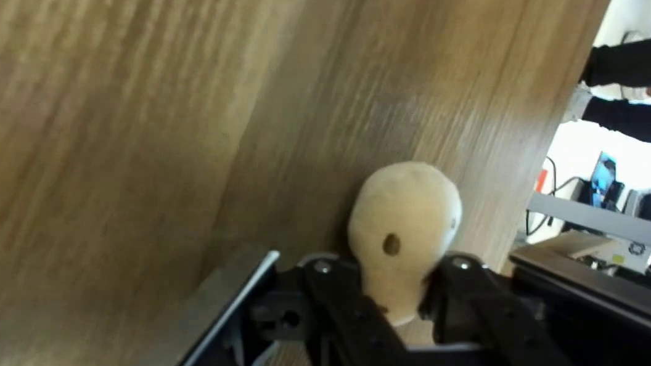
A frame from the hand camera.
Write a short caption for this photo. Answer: Gripper grasping a cream-coloured soft object
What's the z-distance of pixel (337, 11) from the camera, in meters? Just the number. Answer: 0.139
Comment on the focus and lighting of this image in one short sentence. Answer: The image is somewhat soft and blurry, with a bright, washed-out area at the right.
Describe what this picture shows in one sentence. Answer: A black gripper holds a soft-looking cream object with a brown spot over a wood-grain surface, with cables, equipment and part of a person in dark legwear visible off to the right.
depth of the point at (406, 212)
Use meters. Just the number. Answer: 0.138
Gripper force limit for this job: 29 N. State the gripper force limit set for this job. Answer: 29 N
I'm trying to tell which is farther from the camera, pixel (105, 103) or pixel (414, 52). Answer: pixel (414, 52)
